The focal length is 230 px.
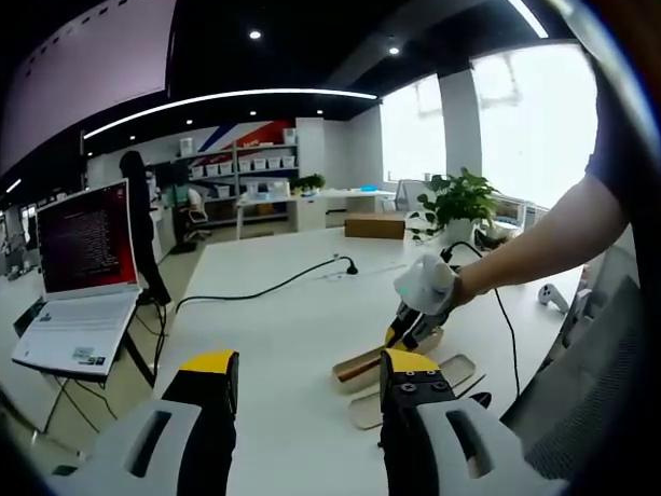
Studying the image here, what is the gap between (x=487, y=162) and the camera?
2.372m

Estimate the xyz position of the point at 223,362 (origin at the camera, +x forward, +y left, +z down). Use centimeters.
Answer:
(8.7, 4.9, 5.3)

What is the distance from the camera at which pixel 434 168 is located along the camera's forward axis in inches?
135.09

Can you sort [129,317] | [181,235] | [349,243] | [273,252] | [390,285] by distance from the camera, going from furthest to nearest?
1. [181,235]
2. [349,243]
3. [273,252]
4. [390,285]
5. [129,317]

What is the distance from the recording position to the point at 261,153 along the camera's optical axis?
5.443 meters

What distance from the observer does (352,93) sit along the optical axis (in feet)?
13.529

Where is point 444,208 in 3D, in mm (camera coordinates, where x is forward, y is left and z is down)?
(996, -554, -190)

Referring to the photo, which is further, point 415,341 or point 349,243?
point 349,243

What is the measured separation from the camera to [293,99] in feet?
16.030

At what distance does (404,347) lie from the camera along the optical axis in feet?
1.125

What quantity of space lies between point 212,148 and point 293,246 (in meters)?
5.818

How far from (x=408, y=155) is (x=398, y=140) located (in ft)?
1.511

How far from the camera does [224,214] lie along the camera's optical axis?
5391 millimetres

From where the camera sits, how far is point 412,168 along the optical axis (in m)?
3.956

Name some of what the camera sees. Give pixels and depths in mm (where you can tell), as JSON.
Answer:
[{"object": "case", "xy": [368, 411], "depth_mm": 268}, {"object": "open laptop", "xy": [80, 273]}]

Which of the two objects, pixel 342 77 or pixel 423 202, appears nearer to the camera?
pixel 423 202

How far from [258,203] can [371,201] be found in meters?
1.814

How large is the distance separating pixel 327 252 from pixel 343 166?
5831mm
